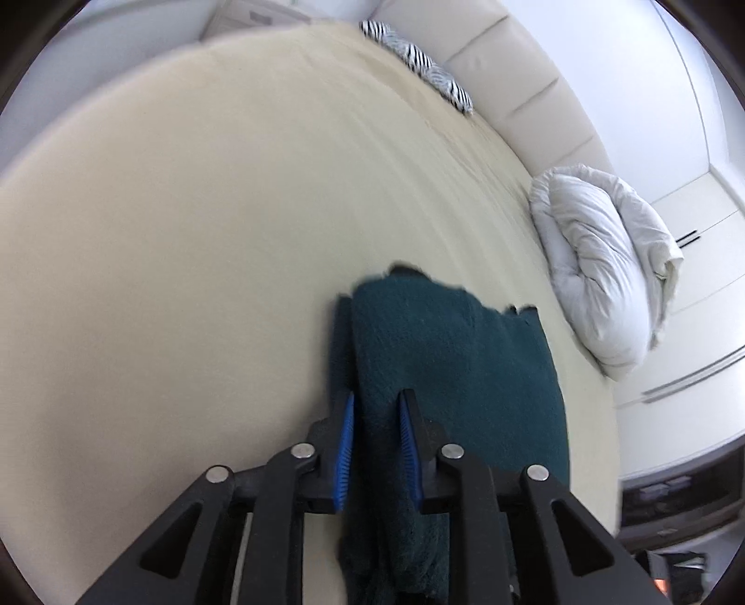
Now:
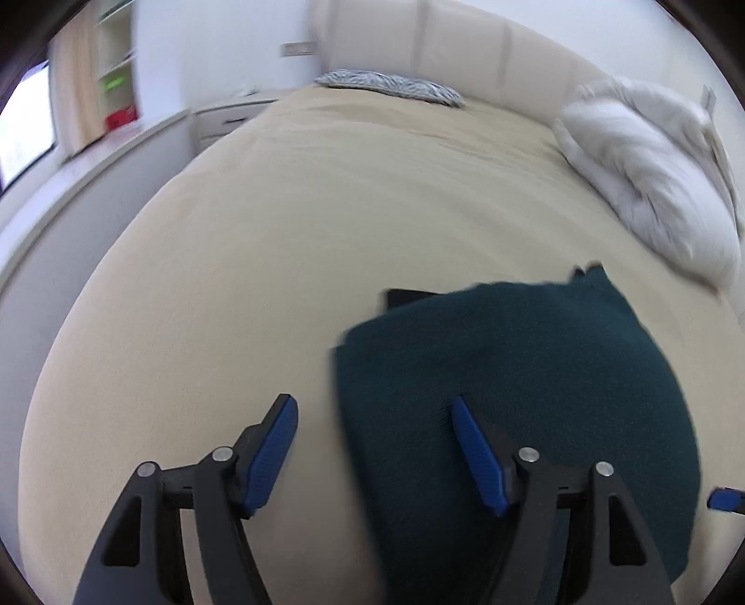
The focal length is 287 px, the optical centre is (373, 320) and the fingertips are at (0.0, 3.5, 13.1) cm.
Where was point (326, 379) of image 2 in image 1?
[323, 326]
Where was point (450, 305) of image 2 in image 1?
[437, 295]
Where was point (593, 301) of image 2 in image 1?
[524, 339]
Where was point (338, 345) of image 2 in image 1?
[340, 295]
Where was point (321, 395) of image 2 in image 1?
[315, 340]
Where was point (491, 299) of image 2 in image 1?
[464, 303]
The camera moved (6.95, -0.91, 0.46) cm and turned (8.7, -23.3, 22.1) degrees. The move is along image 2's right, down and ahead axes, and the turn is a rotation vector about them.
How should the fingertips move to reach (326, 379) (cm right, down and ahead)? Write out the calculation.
Match in image 1: (323, 326)
Lens distortion: small
Corrected for the turn = (323, 326) rotated by (-8.7, 23.3, -22.1) degrees = (454, 366)
Shift in x = 454 − 326 = 128 px
Pixels from centre = 454 − 373 = 81 px
Depth = (focal length × move right − pixels from centre × move ahead) ÷ shift = (287 × 6.95 − 81 × 0.46) ÷ 128 = (1994.65 − 37.26) ÷ 128 = 1957.39 ÷ 128 = 15.3 cm
Right of the camera = (x − centre x) × depth ÷ focal length = (326 − 373) × 15.3 ÷ 287 = -2.5 cm
Down from the camera = (y − centre y) × depth ÷ focal length = (379 − 320) × 15.3 ÷ 287 = 3.1 cm
Offset = (right, down, depth) − fingertips = (-2.5, 3.1, 15.3) − (0.0, 3.5, 13.1) = (-2.5, -0.4, 2.2) cm
Would the fingertips close on that exact spot? no
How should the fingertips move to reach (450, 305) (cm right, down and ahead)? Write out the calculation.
Match in image 1: (437, 295)
Lens distortion: small
Corrected for the turn = (437, 295) rotated by (-8.7, 23.3, -22.1) degrees = (567, 286)
Shift in x = 567 − 450 = 117 px
Pixels from centre = 567 − 373 = 194 px
Depth = (focal length × move right − pixels from centre × move ahead) ÷ shift = (287 × 6.95 − 194 × 0.46) ÷ 117 = (1994.65 − 89.24) ÷ 117 = 1905.41 ÷ 117 = 16.3 cm
Right of the camera ≈ 4.5 cm
Down from the camera ≈ -0.9 cm
Offset = (right, down, depth) − fingertips = (4.5, -0.9, 16.3) − (0.0, 3.5, 13.1) = (4.5, -4.4, 3.2) cm
Would the fingertips close on that exact spot? no
